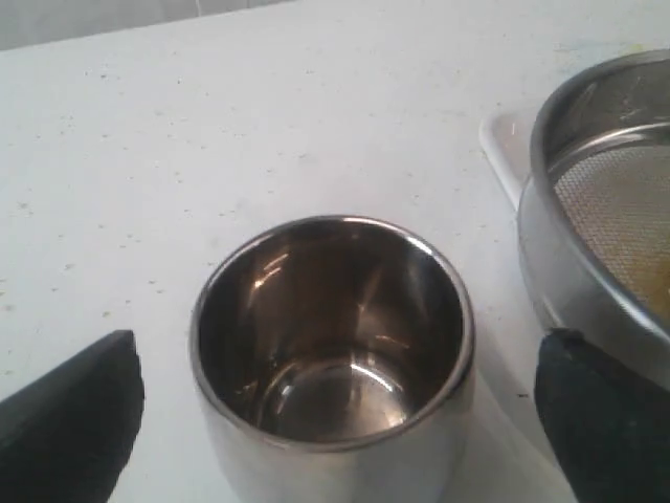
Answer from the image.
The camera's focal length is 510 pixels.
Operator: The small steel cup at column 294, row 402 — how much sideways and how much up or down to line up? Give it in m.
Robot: left 0.016 meters and down 0.053 meters
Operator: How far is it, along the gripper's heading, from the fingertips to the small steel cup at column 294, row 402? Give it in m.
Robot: 0.052 meters
